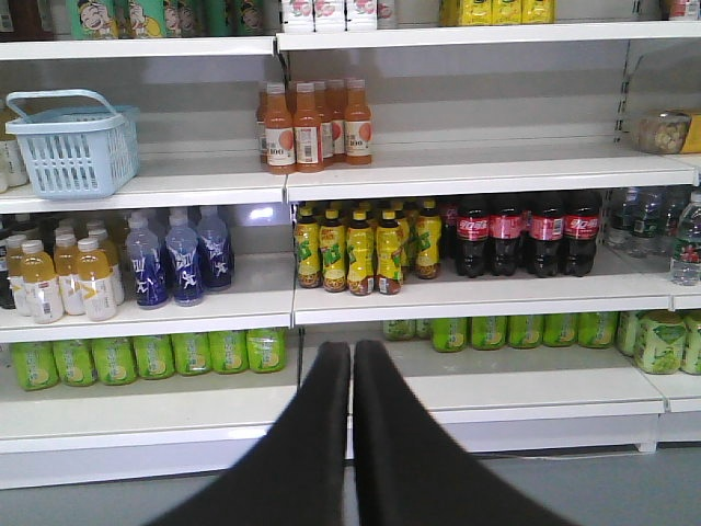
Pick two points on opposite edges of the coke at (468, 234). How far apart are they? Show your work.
Actual size ~ 7.5 cm
Opposite edges: (457, 234), (488, 236)
Size in the image = sqrt((488 - 457)**2 + (236 - 234)**2) = 31 px
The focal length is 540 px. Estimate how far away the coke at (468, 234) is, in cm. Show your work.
Depth = focal length * actual size / size in the image = 540 * 7.5 / 31 = 130.6 cm
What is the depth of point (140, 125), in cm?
141.2
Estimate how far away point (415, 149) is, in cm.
145.9
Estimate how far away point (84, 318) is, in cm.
123.8
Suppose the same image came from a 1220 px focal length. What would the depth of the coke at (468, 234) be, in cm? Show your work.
Depth = focal length * actual size / size in the image = 1220 * 7.5 / 31 = 295.2 cm
